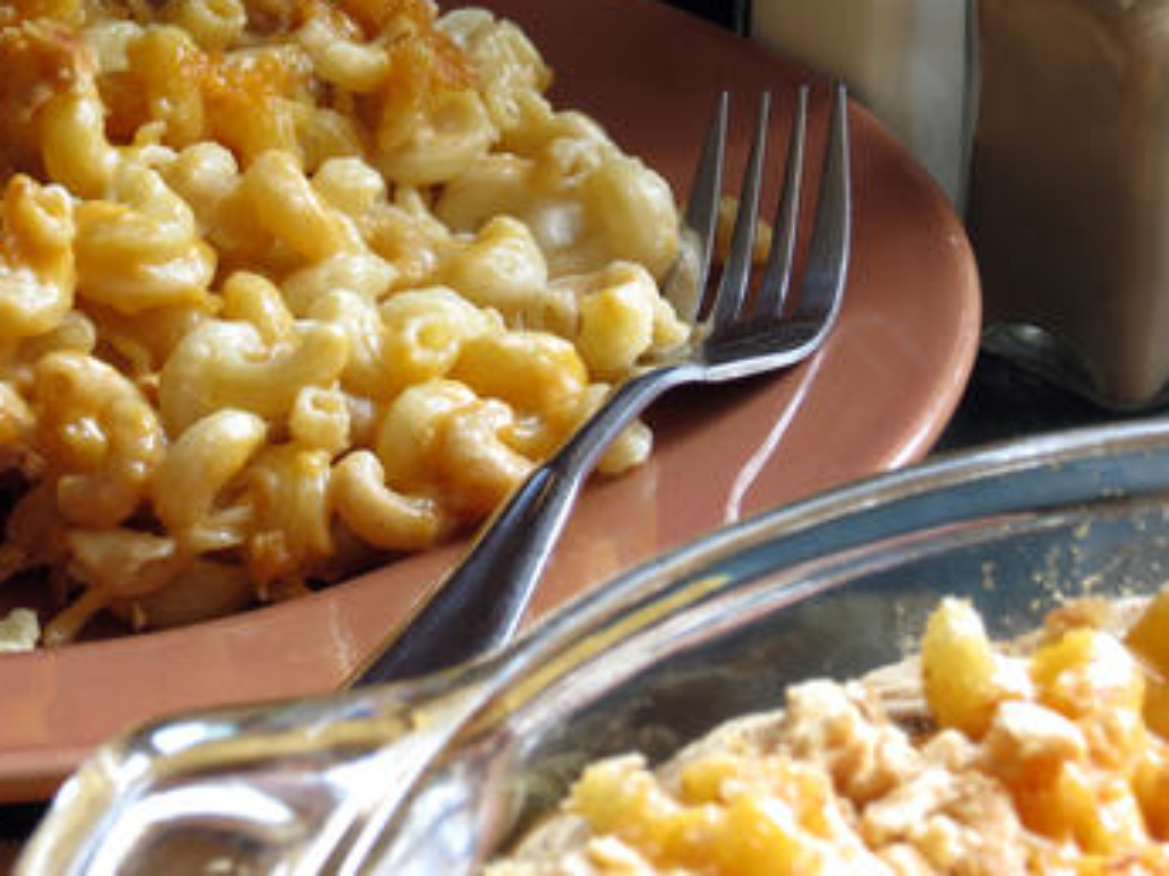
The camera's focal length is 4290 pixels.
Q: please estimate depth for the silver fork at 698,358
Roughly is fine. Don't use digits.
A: seventy-five centimetres
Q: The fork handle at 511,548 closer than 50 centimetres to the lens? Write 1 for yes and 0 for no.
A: 0
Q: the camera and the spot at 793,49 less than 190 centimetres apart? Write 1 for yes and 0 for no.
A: 1
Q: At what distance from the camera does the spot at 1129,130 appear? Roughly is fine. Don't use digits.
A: seventy-nine centimetres
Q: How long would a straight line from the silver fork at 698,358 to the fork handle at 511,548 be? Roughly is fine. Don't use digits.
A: eight centimetres
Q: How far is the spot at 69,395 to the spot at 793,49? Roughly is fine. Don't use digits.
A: twenty-two centimetres
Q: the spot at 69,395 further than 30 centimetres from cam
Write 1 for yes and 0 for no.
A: 1
